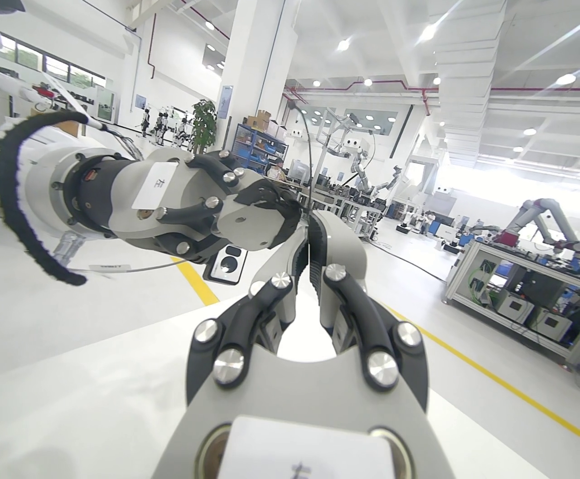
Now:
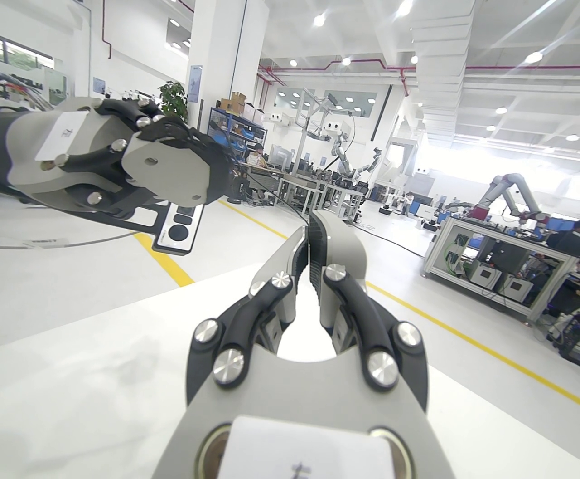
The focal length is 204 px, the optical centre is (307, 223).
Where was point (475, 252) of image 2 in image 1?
[502, 280]
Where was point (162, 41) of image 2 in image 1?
[198, 63]
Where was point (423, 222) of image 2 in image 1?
[443, 243]
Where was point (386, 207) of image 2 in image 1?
[403, 226]
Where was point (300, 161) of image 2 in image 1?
[318, 176]
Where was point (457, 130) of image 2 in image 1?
[481, 150]
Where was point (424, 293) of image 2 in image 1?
[446, 321]
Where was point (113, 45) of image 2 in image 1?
[156, 67]
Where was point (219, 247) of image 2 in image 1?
hidden
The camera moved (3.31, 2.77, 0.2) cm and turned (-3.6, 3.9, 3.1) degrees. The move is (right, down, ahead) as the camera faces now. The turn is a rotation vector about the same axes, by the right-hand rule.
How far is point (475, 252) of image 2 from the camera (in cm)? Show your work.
In image 1: (502, 280)
Lens distortion: small
Without the rotation = (502, 280) rotated by (3.6, -3.9, -3.1) degrees = (477, 254)
Disparity in x = 477 - 475 = 2 px, too small to triangulate
Depth ~ 254.2 cm
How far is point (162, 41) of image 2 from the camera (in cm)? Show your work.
In image 1: (198, 63)
Lens distortion: small
Without the rotation = (198, 63) rotated by (3.6, -3.9, -3.1) degrees = (163, 41)
Disparity in x = 163 - 162 = 1 px, too small to triangulate
Depth ~ 510.0 cm
